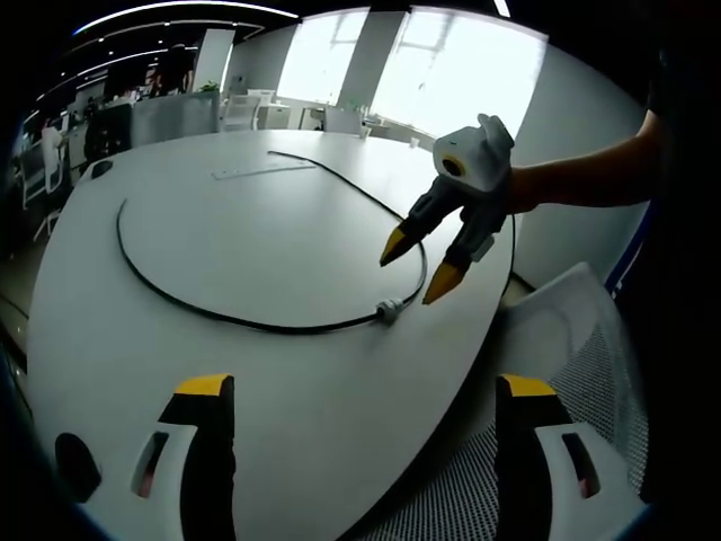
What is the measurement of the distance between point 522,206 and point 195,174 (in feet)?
2.104

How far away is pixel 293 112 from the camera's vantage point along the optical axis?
11.090ft

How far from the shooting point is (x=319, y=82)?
9.996ft

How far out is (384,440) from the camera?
16.4 cm

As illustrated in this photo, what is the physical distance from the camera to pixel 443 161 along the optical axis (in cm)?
21.2

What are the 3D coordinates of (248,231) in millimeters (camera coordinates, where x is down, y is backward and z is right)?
(-62, -322, -172)

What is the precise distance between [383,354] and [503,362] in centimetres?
18.0

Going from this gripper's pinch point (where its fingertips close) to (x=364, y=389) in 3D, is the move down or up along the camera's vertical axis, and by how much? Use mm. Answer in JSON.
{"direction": "down", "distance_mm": 47}

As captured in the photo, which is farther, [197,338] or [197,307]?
[197,307]

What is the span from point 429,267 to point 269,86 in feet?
18.749

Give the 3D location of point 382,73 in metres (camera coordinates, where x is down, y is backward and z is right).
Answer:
(-2.698, -2.389, 0.249)

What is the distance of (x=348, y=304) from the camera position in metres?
0.273

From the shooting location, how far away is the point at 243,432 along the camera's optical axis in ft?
0.446

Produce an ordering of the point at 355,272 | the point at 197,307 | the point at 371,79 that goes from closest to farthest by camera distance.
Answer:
1. the point at 197,307
2. the point at 355,272
3. the point at 371,79

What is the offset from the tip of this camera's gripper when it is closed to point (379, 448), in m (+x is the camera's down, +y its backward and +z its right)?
(0.085, -0.042, 0.009)

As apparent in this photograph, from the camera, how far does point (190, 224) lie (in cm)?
29.3

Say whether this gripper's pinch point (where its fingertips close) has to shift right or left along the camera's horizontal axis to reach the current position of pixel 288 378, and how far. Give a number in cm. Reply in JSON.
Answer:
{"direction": "left", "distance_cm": 6.9}

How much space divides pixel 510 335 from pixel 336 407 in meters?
0.295

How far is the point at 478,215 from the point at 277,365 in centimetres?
24.5

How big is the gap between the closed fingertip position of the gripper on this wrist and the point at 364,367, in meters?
0.106

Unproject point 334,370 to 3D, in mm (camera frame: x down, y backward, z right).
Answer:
(89, -206, -28)

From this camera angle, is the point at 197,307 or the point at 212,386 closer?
the point at 212,386

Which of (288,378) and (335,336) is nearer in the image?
(288,378)

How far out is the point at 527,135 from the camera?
5.490 feet

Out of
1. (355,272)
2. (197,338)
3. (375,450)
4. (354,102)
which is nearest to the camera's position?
(375,450)

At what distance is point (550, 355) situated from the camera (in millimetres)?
223
